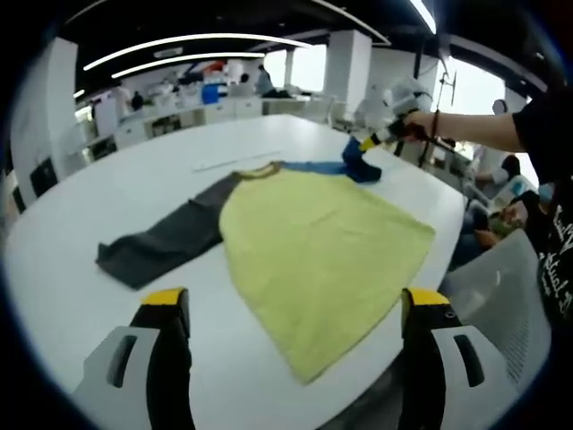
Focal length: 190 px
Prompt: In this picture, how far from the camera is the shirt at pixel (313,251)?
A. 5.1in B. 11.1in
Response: B. 11.1in

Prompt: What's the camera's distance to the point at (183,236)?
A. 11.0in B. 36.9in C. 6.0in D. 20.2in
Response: A. 11.0in

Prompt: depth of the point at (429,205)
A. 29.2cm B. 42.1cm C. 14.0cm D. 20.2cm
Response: B. 42.1cm

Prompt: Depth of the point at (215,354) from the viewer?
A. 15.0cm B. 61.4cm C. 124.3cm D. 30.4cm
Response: A. 15.0cm

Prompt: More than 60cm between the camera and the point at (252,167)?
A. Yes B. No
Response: B. No

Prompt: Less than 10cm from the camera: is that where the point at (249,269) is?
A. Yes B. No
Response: B. No

